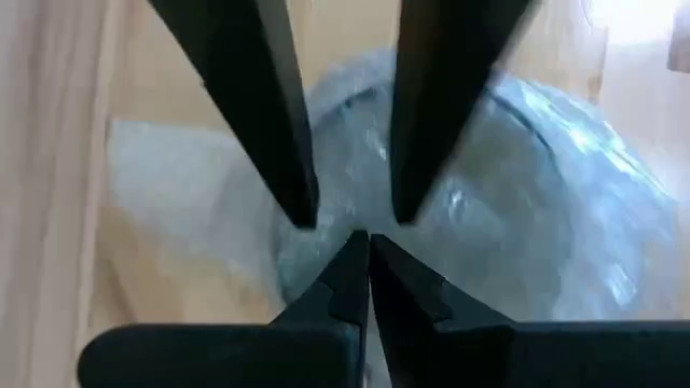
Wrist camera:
Out of the spot at (x=612, y=44) and the spot at (x=287, y=335), closest to the camera is the spot at (x=287, y=335).
The camera is separated from the spot at (x=115, y=99) by 15.1 cm.
The range from the camera to the spot at (x=97, y=279) is 15.7 cm.
Of the two, the spot at (x=30, y=219) and the spot at (x=594, y=87), the farther is the spot at (x=594, y=87).
